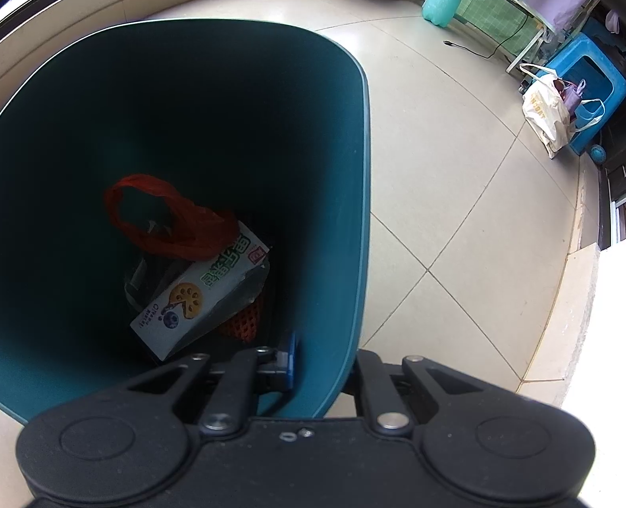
The surface at [466, 261] lies at a distance from the cream bag near [548, 112] of about 732 mm.
From the lens, the surface at [478, 450] is about 39 mm away.
In this image, the depth of the surface at [466, 261] is roughly 464 mm.
The cream bag near [548, 112] is at a depth of 655 mm.
The distance of the surface at [412, 146] from the surface at [422, 279] is about 265 mm.
A straight line from the surface at [519, 133] to the surface at [471, 125] would be 219 mm long.
The z-distance from the camera to the surface at [532, 170] is 606 mm.
